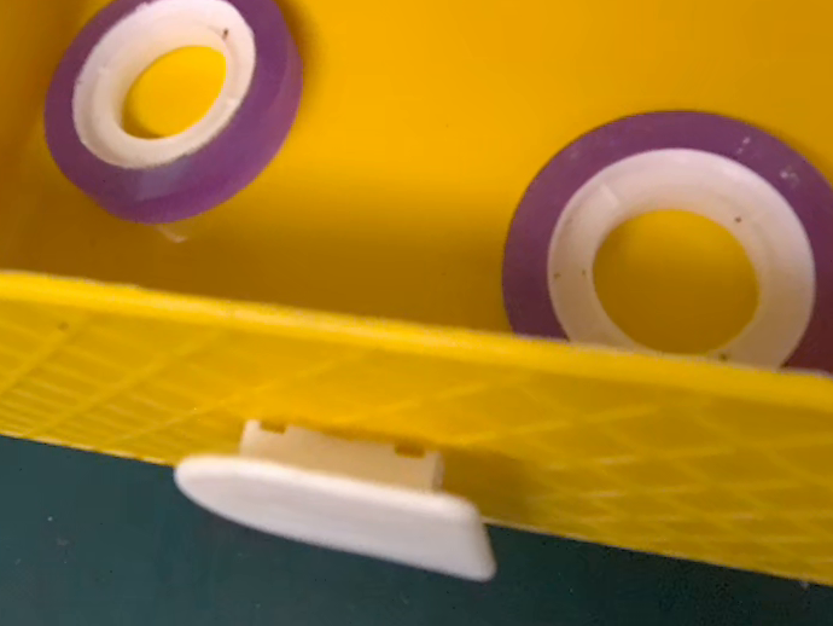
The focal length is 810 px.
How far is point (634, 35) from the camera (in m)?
0.154
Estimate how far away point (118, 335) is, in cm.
7.9
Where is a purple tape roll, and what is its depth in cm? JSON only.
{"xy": [165, 178], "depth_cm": 15.2}
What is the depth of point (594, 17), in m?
0.157
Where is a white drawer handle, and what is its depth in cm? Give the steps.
Position in the image: (318, 490)
Edge pixels: (188, 457), (483, 522)
Apparent size = sqrt((483 - 188)**2 + (522 - 457)**2) = 302 px
True size ~ 3.4 cm
Depth = focal length * true size / apparent size = 810 * 3.4 / 302 = 9.1 cm
